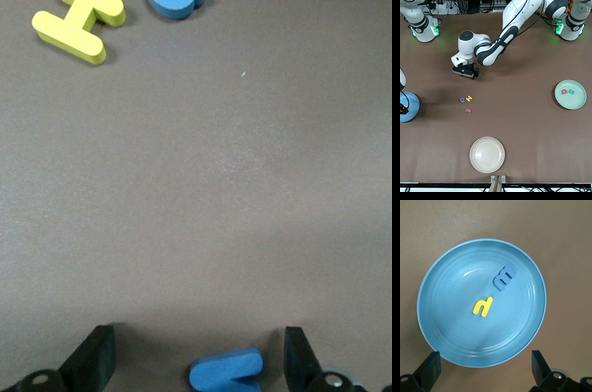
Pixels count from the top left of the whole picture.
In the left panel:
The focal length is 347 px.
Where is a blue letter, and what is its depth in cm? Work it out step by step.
Position in the image: (226, 386)
Opposite edges: (193, 387), (259, 387)
Size in pixels = 259 - 193 = 66 px
Physical size ≈ 2.8 cm
Distance = focal length × physical size / size in pixels = 347 × 2.8 / 66 = 14.7 cm
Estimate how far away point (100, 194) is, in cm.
15.4
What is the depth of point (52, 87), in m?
0.154
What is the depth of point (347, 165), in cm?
16.5
